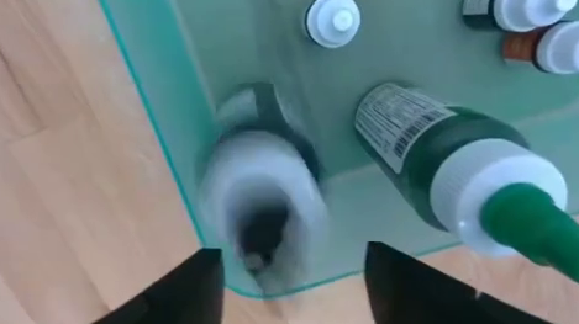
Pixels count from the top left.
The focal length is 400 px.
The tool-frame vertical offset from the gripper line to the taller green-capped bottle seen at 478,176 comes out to 1 inch up.
